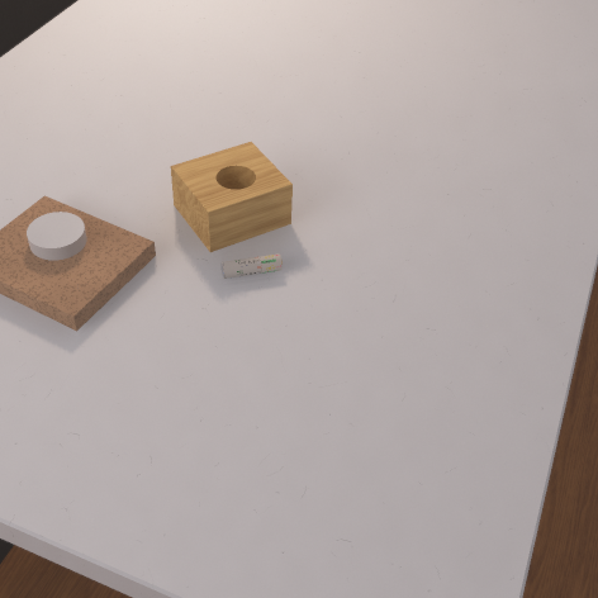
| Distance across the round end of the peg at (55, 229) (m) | 0.048 |
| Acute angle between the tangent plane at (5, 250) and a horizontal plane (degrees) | 0 |
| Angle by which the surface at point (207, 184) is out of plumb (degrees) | 90 |
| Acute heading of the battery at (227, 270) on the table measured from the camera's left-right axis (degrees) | 15 |
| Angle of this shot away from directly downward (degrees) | 46 |
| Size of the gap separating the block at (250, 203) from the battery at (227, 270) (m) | 0.026 |
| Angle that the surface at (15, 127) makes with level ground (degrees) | 0 |
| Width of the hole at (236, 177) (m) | 0.035 |
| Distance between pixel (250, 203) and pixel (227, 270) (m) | 0.064 |
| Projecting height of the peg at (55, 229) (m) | 0.013 |
